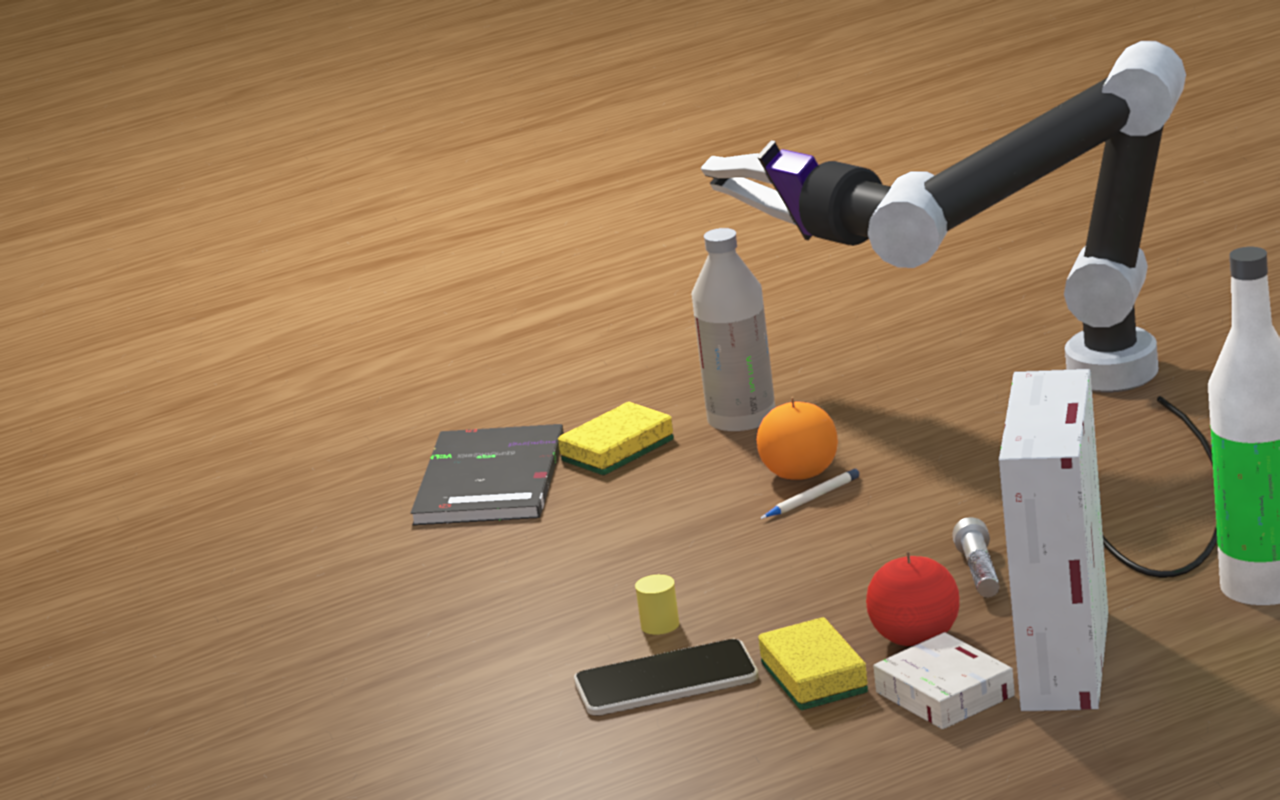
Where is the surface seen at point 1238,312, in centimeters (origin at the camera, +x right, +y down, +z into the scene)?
(48.4, -7.1, 293.6)

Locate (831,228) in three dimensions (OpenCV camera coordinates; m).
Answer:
(0.176, -0.158, 3.337)

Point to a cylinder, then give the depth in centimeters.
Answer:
[657, 604], 308.4 centimeters

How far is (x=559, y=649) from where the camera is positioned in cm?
309.3

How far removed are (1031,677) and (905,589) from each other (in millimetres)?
149

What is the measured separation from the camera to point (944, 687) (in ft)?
9.513

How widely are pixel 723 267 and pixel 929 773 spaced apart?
71.6 centimetres

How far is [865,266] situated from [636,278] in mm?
243

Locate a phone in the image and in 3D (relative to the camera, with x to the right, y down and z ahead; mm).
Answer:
(665, 677), at (21, 230, 3008)

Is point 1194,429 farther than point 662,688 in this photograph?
Yes

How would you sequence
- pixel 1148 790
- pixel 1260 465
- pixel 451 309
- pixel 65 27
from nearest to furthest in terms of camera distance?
pixel 1148 790 → pixel 1260 465 → pixel 451 309 → pixel 65 27

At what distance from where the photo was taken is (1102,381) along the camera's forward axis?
11.224 ft

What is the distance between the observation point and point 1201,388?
341.2cm

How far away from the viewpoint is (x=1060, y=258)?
3.737 meters

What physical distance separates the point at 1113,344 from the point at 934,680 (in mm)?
618

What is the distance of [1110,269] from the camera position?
3377mm

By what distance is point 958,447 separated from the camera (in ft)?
11.020

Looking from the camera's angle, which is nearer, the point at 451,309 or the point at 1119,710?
the point at 1119,710

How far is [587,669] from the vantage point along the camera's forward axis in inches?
119.56
